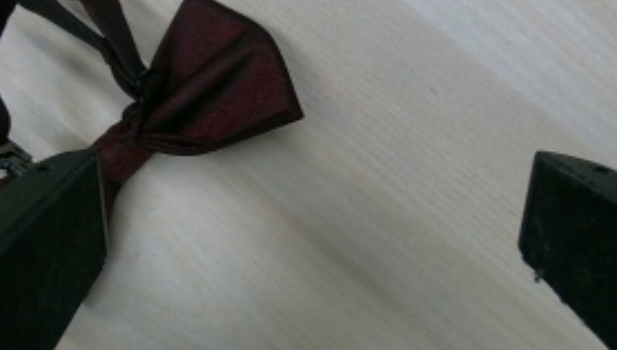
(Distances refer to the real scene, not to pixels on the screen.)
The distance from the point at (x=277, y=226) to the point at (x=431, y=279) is 5.6 cm.
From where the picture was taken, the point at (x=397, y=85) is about 16.8 cm away.
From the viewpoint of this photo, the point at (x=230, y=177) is 16.9 cm away.
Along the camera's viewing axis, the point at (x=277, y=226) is 17.0 cm out.
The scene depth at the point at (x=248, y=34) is 14.9 cm.
